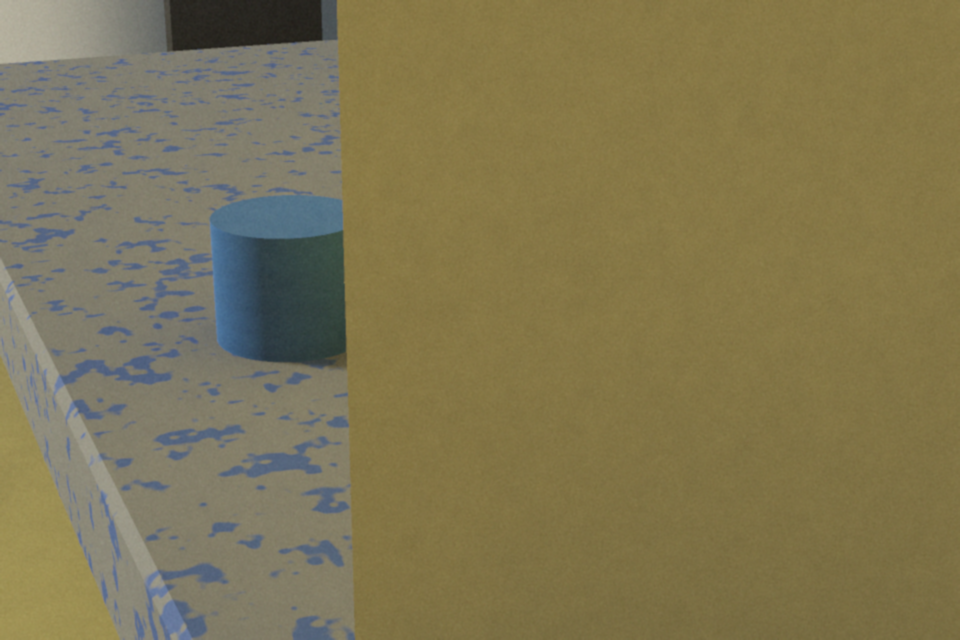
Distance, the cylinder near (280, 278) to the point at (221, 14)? about 268.4 cm
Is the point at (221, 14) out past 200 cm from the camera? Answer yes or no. yes
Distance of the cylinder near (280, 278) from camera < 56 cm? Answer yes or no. yes
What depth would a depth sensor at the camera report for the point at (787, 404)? about 16.0 cm
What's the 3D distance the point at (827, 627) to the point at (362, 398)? about 6.0 cm
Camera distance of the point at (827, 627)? about 16.9 cm
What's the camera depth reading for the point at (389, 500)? about 17.2 cm
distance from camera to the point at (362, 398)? about 16.8 cm
